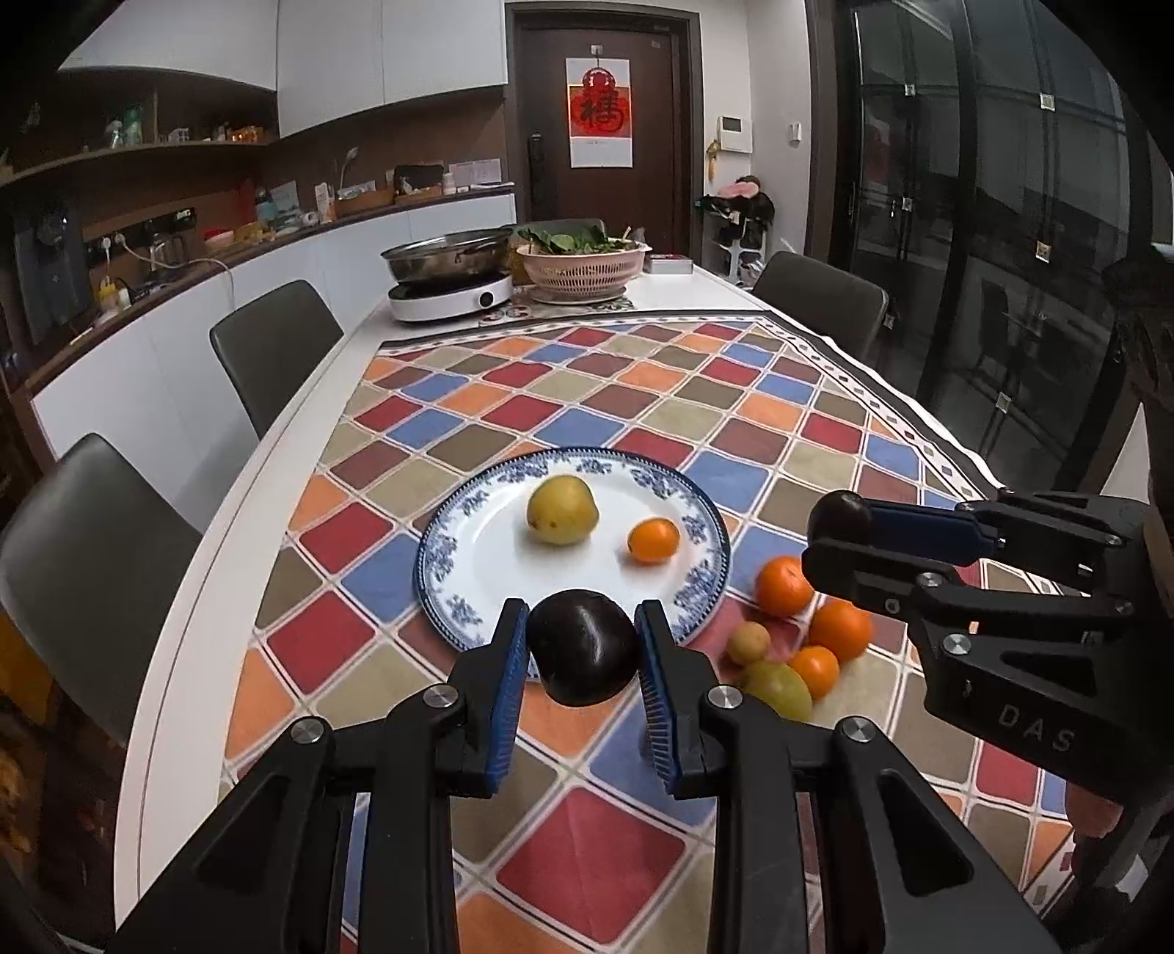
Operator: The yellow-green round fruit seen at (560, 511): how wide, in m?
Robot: roughly 0.05 meters
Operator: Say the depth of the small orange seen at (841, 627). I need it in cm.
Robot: roughly 22 centimeters
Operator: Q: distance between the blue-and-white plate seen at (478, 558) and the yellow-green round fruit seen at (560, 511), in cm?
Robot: roughly 7 centimeters
